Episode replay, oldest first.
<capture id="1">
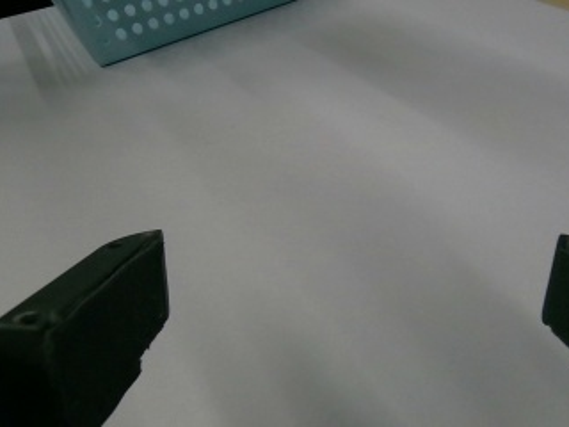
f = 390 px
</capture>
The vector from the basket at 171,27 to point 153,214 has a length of 8.8 inches.
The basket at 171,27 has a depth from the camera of 14.5 inches.
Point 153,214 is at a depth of 9.0 inches.
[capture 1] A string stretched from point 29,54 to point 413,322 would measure 17.1 inches.
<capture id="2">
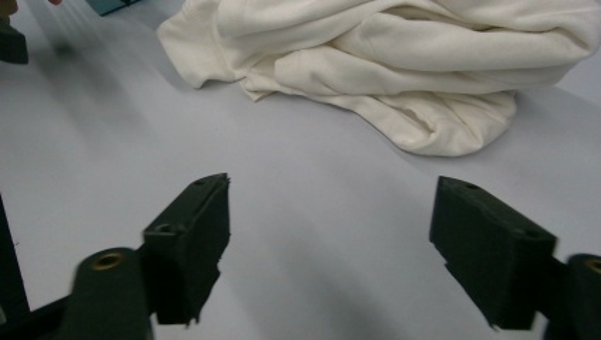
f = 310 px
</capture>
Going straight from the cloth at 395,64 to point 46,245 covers 8.6 inches.
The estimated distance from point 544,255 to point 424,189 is 4.1 inches.
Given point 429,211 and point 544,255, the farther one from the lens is point 429,211.
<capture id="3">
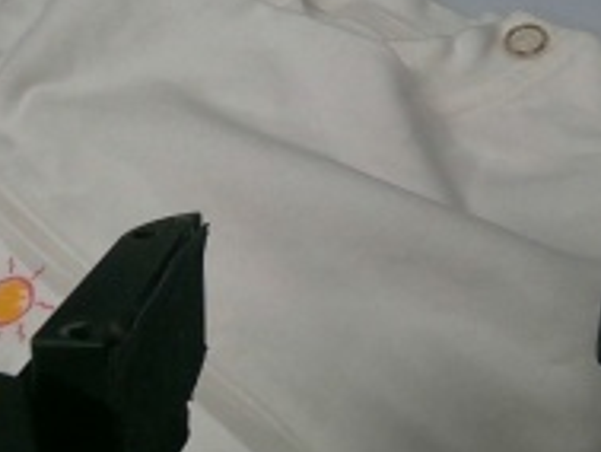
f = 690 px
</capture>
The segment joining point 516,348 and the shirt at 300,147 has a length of 2.9 inches.
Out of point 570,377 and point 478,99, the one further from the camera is point 478,99.
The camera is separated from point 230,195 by 6.8 inches.
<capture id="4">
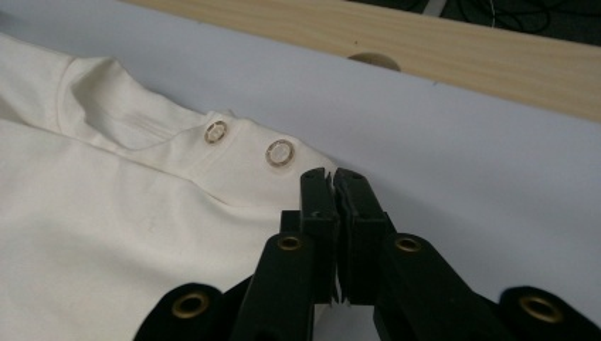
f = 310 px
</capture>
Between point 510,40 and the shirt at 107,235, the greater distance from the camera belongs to point 510,40.
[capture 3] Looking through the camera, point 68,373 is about 2.6 inches away.
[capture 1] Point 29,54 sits 15.6 inches from the camera.
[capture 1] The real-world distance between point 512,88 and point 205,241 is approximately 9.4 inches.
